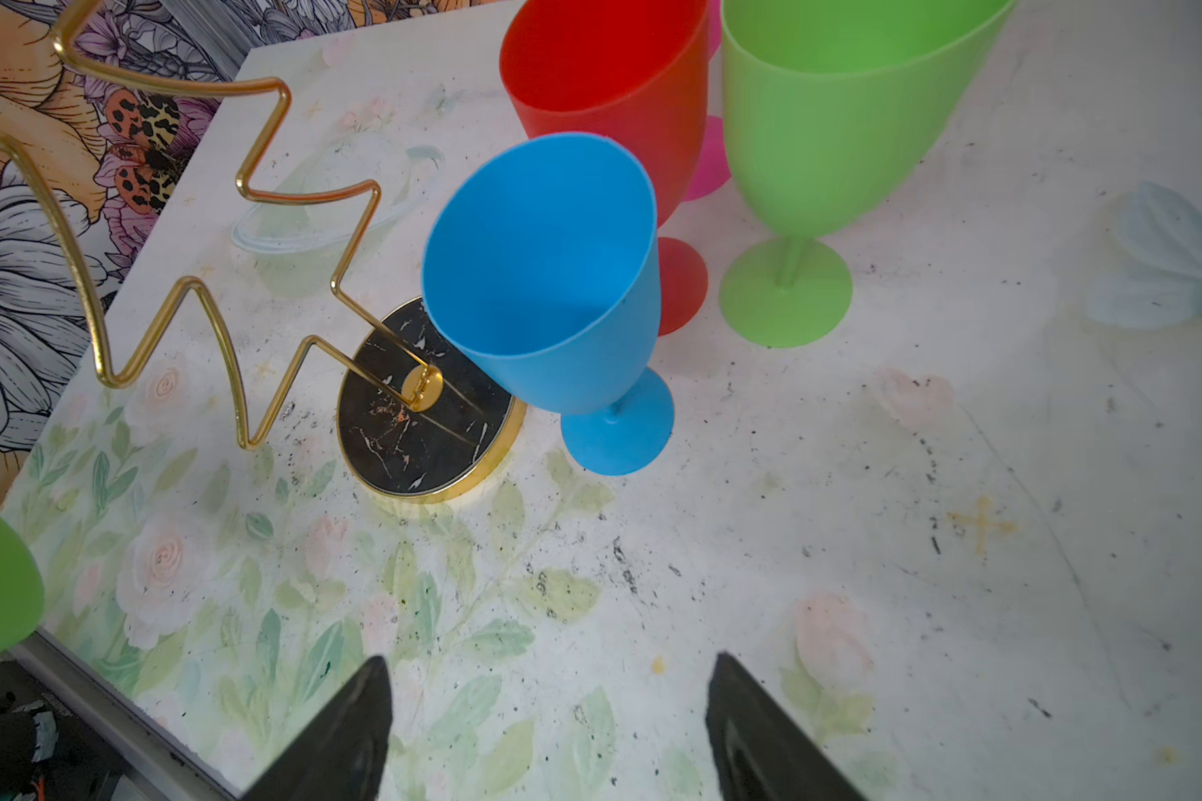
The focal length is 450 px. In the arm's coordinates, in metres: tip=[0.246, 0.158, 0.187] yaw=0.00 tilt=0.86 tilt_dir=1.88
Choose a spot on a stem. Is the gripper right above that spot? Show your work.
Stem: at (794, 257)
Spot straight below the gripper: (651, 626)
Error right in the picture ≈ 0.103 m
Error up in the picture ≈ 0.189 m
Picture right, in the arm's axes = (cos(yaw), sin(yaw)) = (cos(0.00), sin(0.00)) = (1.000, 0.000)
Picture up, in the arm's axes = (-sin(yaw), cos(yaw)) = (0.000, 1.000)
Move = error right × picture right + error up × picture up = 0.103 × (1.000, 0.000) + 0.189 × (0.000, 1.000) = (0.103, 0.189) m
New position = tip + move = (0.246, 0.158) + (0.103, 0.189) = (0.349, 0.347) m
Length of the move = √(0.103² + 0.189²) = 0.215 m
Lined up (within 0.02 m)? 0.215 ≥ 0.02, so no
